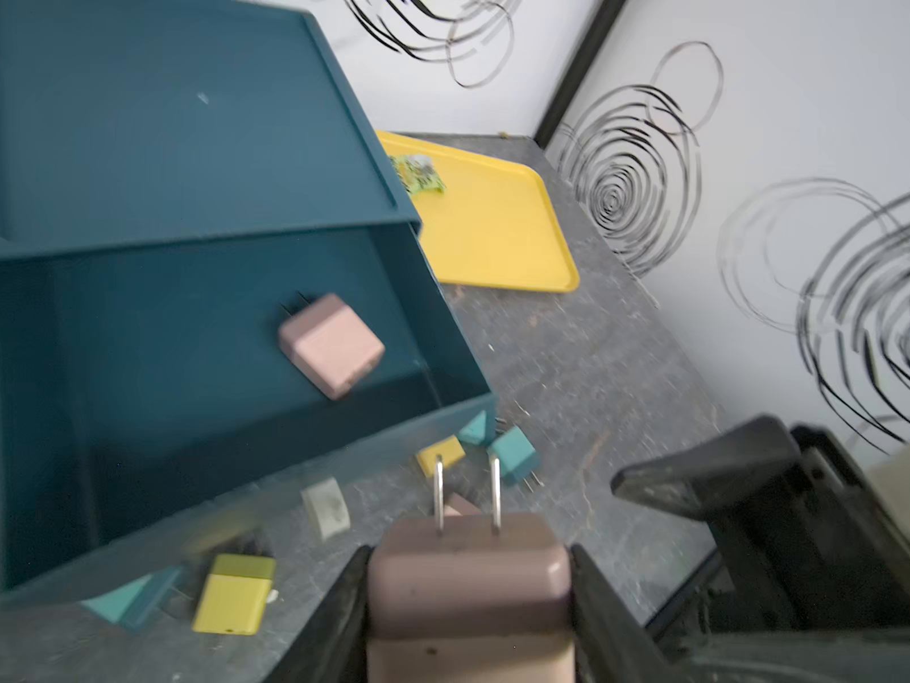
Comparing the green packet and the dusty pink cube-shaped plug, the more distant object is the green packet.
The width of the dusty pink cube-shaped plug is 1.9 inches.
